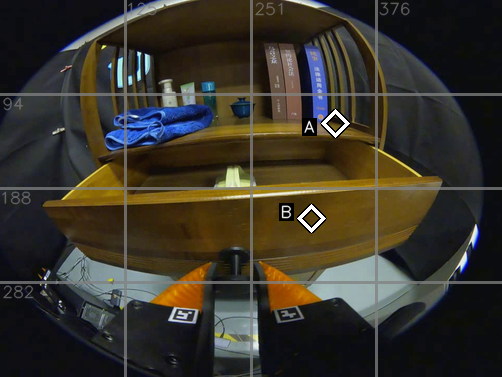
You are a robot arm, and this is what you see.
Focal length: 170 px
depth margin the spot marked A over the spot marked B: 25 cm
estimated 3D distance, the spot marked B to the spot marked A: 37 cm
